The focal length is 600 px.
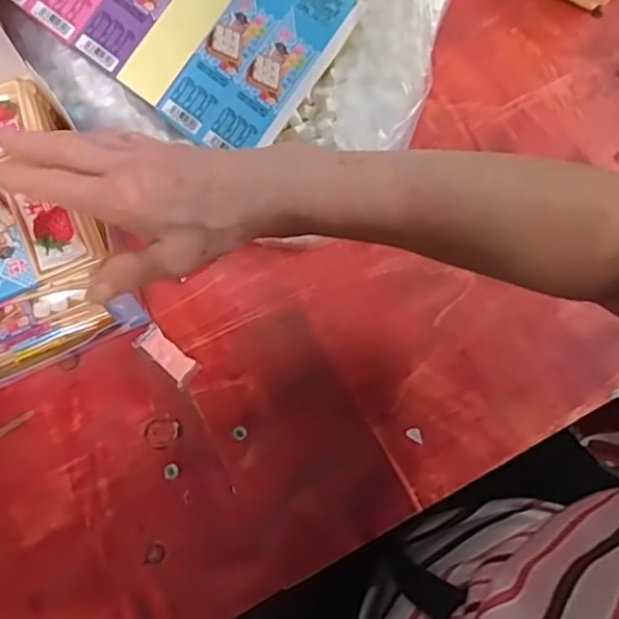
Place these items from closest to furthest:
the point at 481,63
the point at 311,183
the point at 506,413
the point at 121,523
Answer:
1. the point at 311,183
2. the point at 121,523
3. the point at 506,413
4. the point at 481,63

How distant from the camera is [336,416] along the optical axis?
478 millimetres

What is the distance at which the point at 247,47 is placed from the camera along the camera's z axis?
46.4cm

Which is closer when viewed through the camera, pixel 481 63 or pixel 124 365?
pixel 124 365

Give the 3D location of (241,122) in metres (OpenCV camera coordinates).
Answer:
(-0.056, -0.154, 0.473)

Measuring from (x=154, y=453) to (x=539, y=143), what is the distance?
1.398 ft

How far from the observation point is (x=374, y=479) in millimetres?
469

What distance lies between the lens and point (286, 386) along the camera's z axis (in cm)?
48.0

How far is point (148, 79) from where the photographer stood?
0.445m

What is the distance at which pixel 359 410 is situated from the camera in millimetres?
482

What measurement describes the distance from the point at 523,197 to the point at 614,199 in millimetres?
42

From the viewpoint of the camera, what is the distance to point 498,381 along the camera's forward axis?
0.495m

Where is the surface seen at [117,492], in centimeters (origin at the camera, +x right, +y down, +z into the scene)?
(-14.5, 13.5, 45.0)

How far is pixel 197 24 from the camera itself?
0.450 meters

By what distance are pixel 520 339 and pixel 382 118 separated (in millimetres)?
207

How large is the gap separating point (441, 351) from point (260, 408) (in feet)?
0.491

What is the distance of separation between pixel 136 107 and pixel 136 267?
0.189 m

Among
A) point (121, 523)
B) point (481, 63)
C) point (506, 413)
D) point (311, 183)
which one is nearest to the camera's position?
point (311, 183)

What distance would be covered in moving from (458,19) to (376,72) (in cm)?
14.8

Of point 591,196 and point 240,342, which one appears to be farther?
point 240,342

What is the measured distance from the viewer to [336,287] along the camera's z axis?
1.636 ft

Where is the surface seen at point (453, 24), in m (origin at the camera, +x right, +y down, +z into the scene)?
(0.136, -0.275, 0.570)
